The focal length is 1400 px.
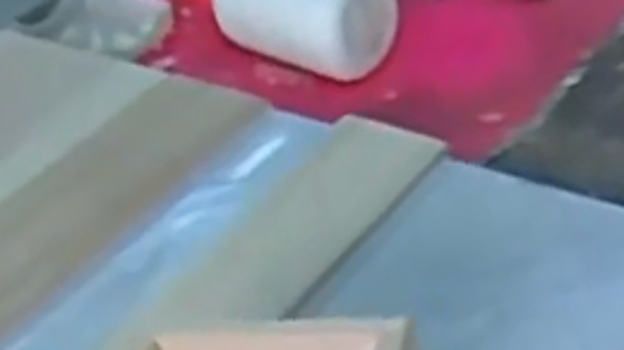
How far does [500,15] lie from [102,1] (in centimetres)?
23.9

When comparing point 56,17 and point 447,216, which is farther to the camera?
point 56,17

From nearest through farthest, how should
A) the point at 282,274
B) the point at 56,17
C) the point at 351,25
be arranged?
the point at 282,274 → the point at 351,25 → the point at 56,17

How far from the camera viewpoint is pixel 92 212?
2.158ft

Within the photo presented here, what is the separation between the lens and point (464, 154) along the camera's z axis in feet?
2.235

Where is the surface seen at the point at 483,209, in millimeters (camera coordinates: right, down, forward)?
(79, 16, 641)

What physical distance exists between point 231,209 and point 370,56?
0.164m

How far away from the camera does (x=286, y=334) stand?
0.479 m

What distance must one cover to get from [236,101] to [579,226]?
0.203 meters

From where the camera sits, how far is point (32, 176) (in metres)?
0.670

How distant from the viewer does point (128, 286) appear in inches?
24.07

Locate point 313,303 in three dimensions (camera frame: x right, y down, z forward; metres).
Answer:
(0.001, 0.054, 0.589)

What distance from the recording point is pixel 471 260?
609mm

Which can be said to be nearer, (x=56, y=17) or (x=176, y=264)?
(x=176, y=264)

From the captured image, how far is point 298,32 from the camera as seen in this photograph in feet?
2.547

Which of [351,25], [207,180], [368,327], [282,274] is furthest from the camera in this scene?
[351,25]

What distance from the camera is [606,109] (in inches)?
28.75

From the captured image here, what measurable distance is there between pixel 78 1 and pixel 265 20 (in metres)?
0.133

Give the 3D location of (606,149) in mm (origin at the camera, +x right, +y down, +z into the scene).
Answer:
(148, -13, 698)

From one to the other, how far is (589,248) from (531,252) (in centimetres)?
2.5

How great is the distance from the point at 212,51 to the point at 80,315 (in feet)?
0.854

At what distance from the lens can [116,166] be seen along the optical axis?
680 mm

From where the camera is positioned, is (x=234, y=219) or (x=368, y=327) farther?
(x=234, y=219)
